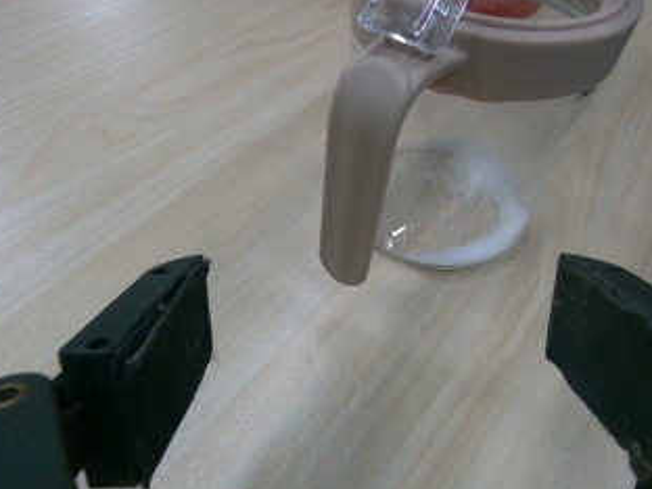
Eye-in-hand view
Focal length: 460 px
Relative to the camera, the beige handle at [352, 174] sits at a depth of 11.3 centimeters.
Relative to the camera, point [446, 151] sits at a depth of 22.4 centimeters.
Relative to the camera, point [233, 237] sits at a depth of 18.6 centimeters.
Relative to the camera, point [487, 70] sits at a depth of 10.7 centimeters.
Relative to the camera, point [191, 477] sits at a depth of 13.0 centimeters.
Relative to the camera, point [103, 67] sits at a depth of 26.3 centimeters.
